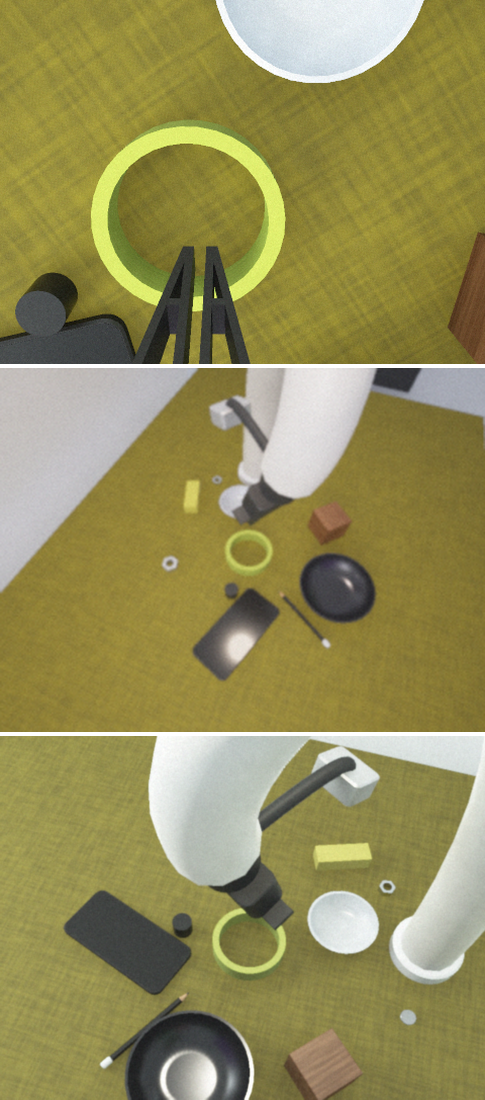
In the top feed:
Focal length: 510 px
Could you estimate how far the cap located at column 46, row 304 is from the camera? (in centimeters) 24.9
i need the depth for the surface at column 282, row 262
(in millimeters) 271
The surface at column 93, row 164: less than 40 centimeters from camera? Yep.
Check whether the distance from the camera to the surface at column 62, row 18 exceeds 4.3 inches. Yep.
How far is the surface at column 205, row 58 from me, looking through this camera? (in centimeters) 24.4
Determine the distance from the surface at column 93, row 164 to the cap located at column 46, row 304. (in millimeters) 73
